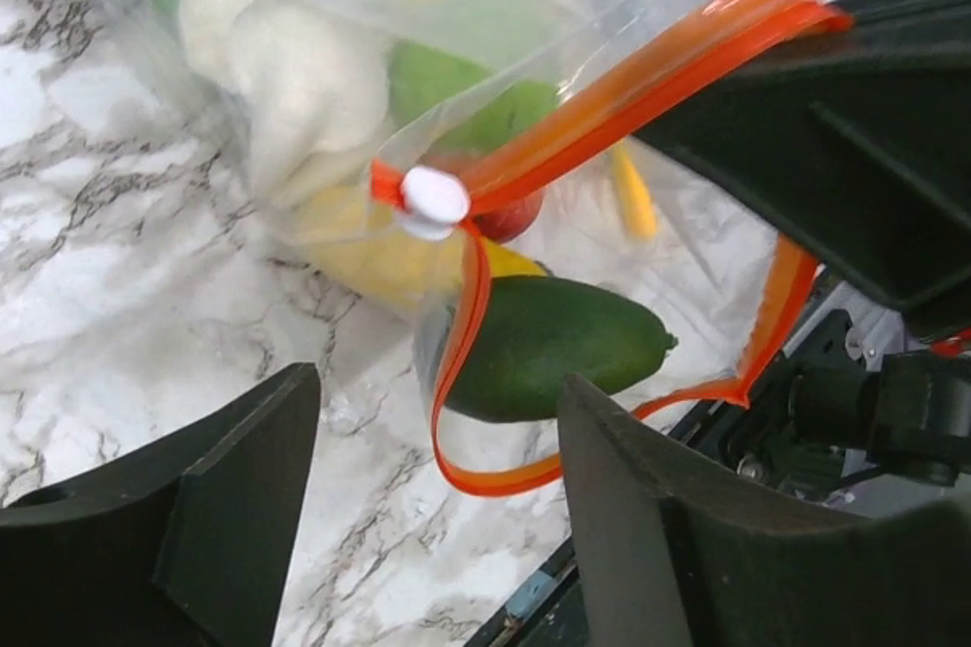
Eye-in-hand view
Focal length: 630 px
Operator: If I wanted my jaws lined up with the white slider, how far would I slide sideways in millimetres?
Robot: 1 mm right.
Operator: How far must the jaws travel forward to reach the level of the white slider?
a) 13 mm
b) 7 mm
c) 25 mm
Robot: c)
